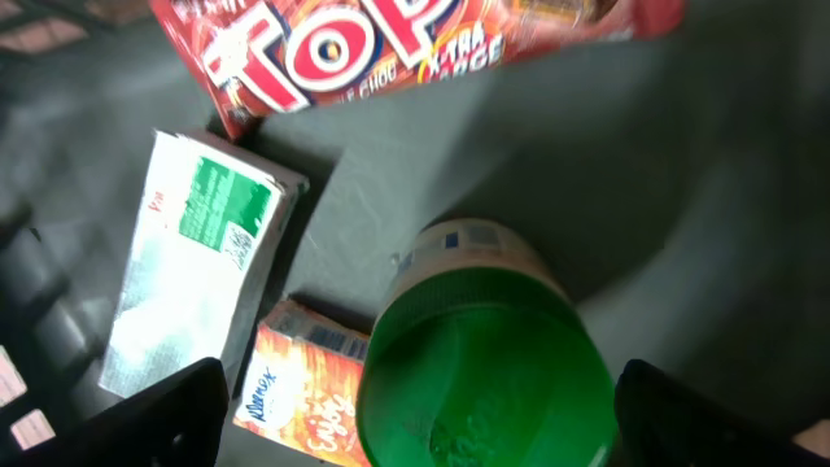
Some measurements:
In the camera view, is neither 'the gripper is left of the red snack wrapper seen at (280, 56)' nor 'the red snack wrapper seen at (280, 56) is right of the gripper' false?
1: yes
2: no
2: no
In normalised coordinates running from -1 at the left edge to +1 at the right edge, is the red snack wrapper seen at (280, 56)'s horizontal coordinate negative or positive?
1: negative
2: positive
1: negative
